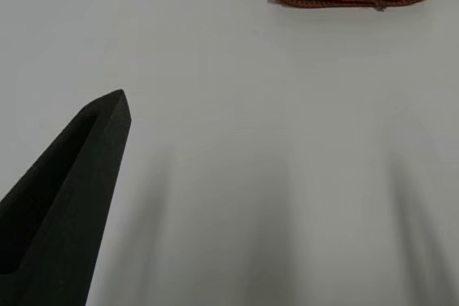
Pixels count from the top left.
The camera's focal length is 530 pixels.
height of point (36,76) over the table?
0.0 centimeters
